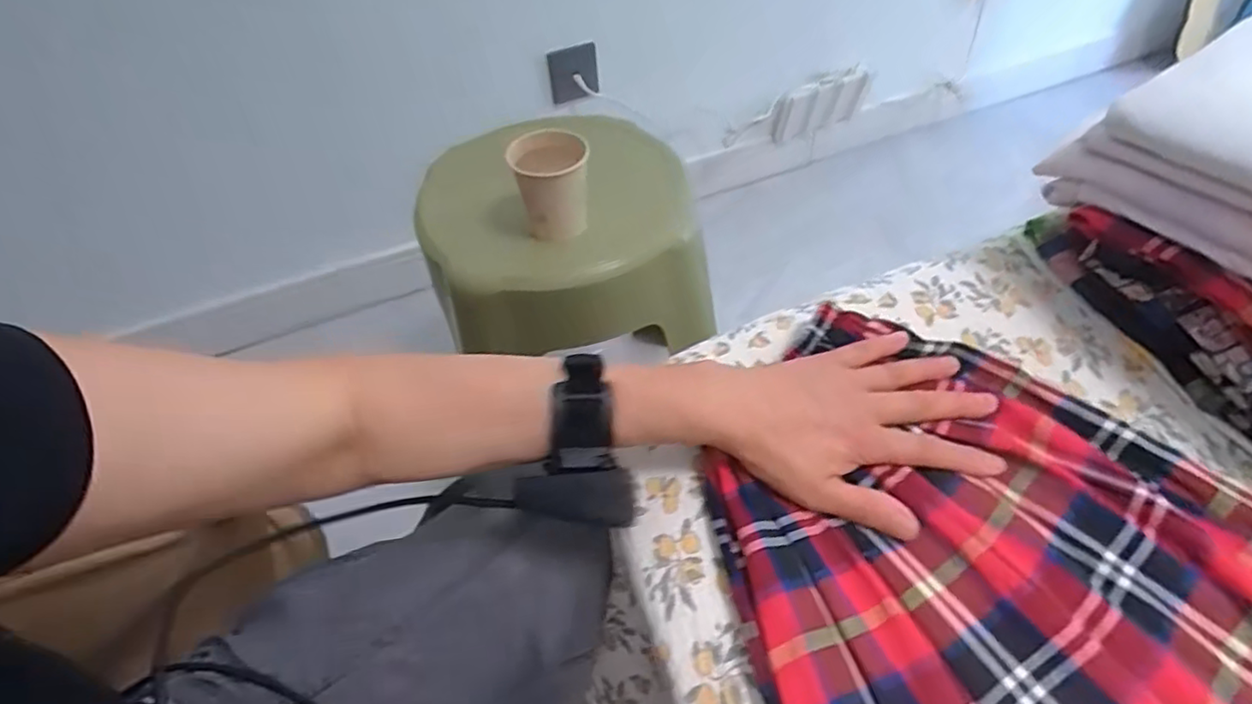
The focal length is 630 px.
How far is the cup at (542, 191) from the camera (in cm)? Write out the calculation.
Opposite edges: (546, 128), (546, 241)
Physical size ≈ 10.2 cm
Size in the image = 241 - 128 = 113 px
Depth = focal length * physical size / size in the image = 630 * 10.2 / 113 = 56.9 cm
